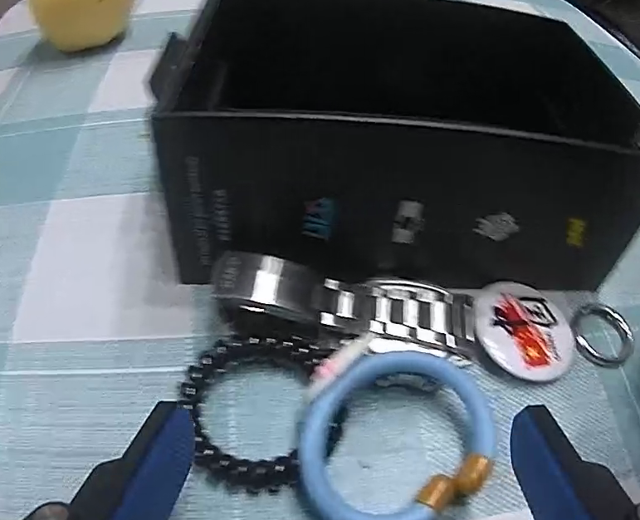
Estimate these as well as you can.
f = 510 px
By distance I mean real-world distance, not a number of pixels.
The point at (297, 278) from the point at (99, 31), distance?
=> 9.7 inches
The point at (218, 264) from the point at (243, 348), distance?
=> 1.1 inches
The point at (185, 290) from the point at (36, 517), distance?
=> 4.6 inches
